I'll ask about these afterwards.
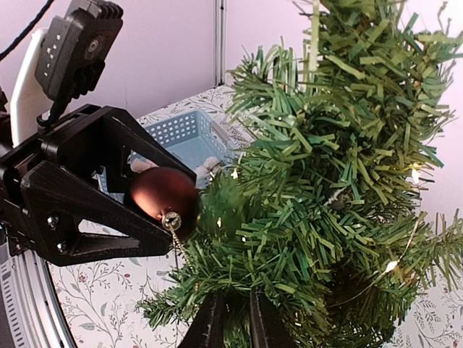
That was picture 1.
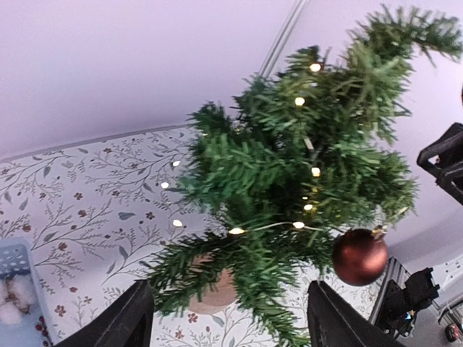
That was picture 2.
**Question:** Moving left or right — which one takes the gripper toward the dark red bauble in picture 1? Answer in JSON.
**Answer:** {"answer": "left"}

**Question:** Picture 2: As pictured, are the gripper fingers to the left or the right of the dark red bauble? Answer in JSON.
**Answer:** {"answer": "left"}

